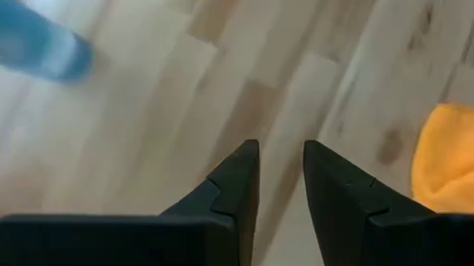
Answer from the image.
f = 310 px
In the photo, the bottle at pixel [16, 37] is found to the left of the gripper.
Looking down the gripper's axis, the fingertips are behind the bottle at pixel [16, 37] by 15.3 centimeters.
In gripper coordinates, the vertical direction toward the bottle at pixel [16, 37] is up.
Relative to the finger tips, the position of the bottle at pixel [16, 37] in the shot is higher.
